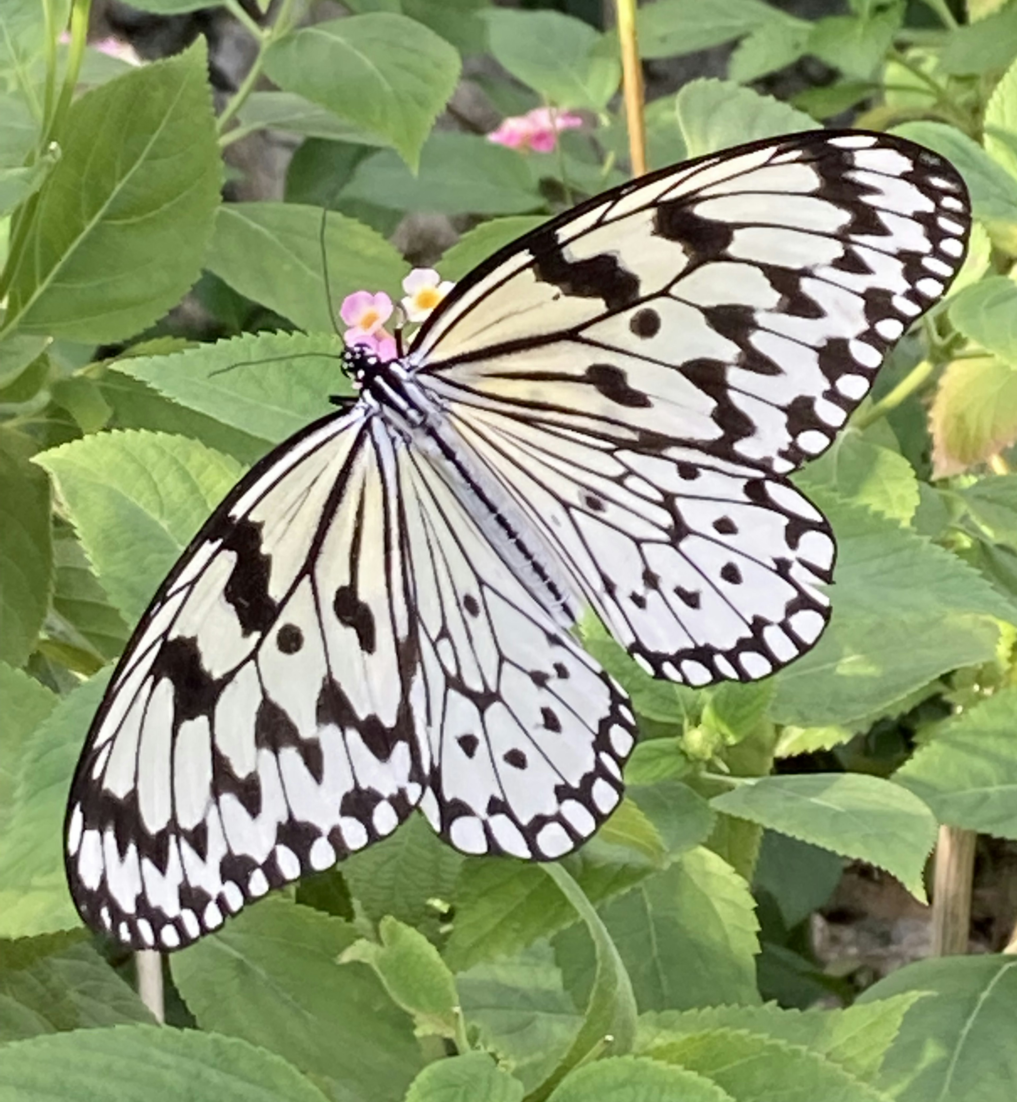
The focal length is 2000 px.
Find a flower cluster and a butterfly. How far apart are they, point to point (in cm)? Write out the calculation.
Flower cluster: pixel (381, 310), depth ≈ 24.9 cm
Butterfly: pixel (514, 534), depth ≈ 20.8 cm
Difference across the image ≈ 3.3 cm
Depth difference = 24.9 - 20.8 = 4.1 cm
Distance = sqrt(difference across the image^2 + depth difference^2) = sqrt(3.3^2 + 4.1^2) = 5.3 cm
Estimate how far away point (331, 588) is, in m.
0.193
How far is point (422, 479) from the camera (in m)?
0.208
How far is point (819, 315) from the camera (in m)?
0.197
